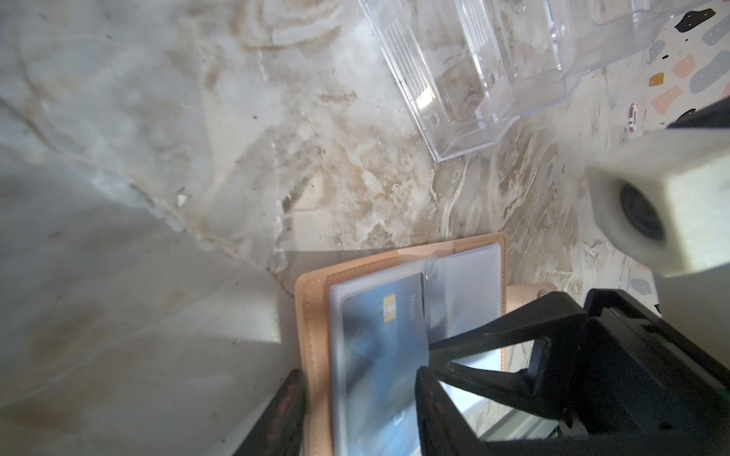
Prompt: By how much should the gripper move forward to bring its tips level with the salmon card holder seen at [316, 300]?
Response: about 0.016 metres

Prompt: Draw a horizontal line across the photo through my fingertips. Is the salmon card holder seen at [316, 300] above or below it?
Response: above

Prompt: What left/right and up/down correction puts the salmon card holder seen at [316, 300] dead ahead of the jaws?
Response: left by 0.016 metres, up by 0.025 metres

